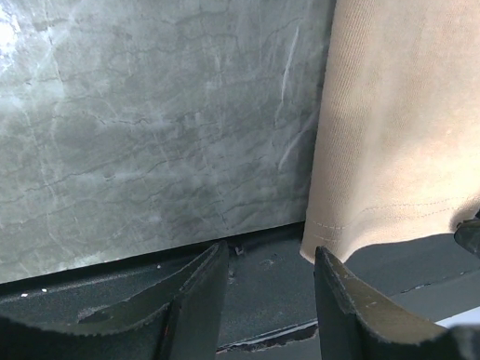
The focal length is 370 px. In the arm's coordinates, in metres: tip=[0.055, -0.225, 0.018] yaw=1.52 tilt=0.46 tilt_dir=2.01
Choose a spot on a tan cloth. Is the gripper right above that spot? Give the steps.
Tan cloth: pixel (433, 70)
Spot straight below the gripper: (261, 235)
Gap right in the image ~ 0.067 m
Gap up in the image ~ 0.065 m
Image right, in the arm's axes = (cos(yaw), sin(yaw)) = (cos(1.52), sin(1.52)) = (0.051, 0.999)
Image up, in the arm's axes = (-sin(yaw), cos(yaw)) = (-0.999, 0.051)
Move = gap right * image right + gap up * image up = 0.067 * (0.051, 0.999) + 0.065 * (-0.999, 0.051) = (-0.062, 0.070) m
Goal = tip + move = (0.055, -0.225) + (-0.062, 0.070) = (-0.007, -0.155) m
Length of the move = sqrt((-0.062)**2 + 0.070**2) = 0.094 m
Lined up (within 0.02 m)? 0.094 >= 0.02, so no
